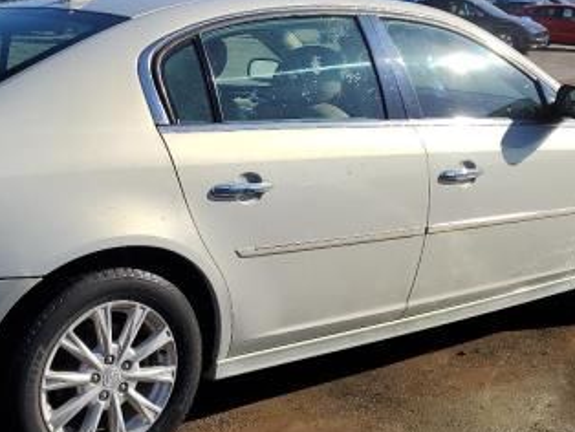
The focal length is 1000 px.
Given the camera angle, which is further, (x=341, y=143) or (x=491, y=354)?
(x=491, y=354)

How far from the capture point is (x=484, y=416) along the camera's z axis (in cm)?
419

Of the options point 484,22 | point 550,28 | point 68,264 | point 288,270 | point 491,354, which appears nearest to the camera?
point 68,264

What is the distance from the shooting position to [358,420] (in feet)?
13.3

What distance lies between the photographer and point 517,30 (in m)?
28.9

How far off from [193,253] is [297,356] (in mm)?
765

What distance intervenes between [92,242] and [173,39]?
34.3 inches

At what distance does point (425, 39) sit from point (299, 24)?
0.68m

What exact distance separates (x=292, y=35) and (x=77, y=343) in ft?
4.96

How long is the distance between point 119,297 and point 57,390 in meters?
0.37

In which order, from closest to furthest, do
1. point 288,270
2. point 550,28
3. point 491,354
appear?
point 288,270 → point 491,354 → point 550,28

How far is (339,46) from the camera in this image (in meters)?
4.05

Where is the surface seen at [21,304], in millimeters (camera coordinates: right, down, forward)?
(-817, 273, 2991)

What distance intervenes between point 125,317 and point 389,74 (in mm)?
1575

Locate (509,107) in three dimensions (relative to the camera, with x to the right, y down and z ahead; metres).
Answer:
(0.99, -0.49, 4.63)

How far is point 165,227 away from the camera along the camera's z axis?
325 centimetres

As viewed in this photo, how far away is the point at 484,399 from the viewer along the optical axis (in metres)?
4.35

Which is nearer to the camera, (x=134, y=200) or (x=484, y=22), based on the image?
(x=134, y=200)

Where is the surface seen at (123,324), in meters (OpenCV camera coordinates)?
(-0.54, 0.36, 3.27)

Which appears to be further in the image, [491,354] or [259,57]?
[491,354]

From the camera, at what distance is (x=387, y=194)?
395 cm

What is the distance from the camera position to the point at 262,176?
11.6ft

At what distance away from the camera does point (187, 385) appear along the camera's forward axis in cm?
345
